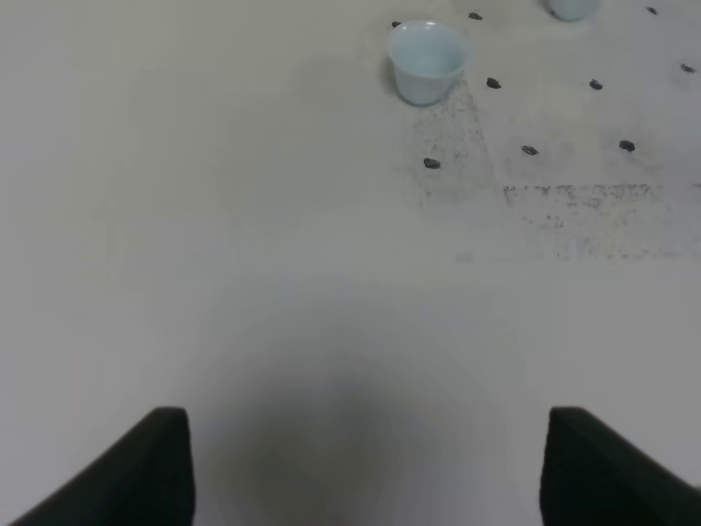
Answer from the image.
Prompt: Quick one: the spot at pixel (x=125, y=27) nearer the lens than the spot at pixel (x=578, y=476)? Reply YES or NO.
Response: NO

Prompt: What's the range from the camera to the spot at pixel (x=10, y=64) (inches)? Leave out the unit.
Response: 18.5

Prompt: Can you tell me which is farther away, the spot at pixel (x=559, y=127) or the spot at pixel (x=47, y=329)?
Response: spot at pixel (x=559, y=127)

Prompt: What's the z-distance of the spot at pixel (x=609, y=146) from the camera (inches)? Leave out the unit.
Response: 18.5

Prompt: How far is the spot at pixel (x=91, y=262) from where the picture was taken (inches)? Leave out the unit.
Response: 15.1

Prompt: Estimate the distance that separates the spot at pixel (x=10, y=64) and the spot at pixel (x=91, y=262). Measure in inches. Leave out the unit.
Response: 7.3

